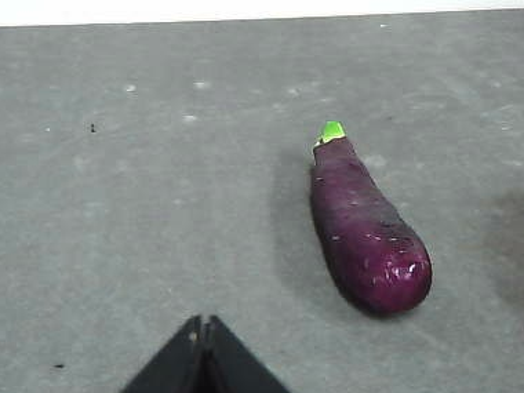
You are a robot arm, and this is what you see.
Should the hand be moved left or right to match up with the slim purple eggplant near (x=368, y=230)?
Right
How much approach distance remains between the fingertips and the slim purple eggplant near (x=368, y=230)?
167 millimetres
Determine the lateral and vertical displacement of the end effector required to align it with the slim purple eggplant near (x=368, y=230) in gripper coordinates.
80 millimetres to the right, 44 millimetres down
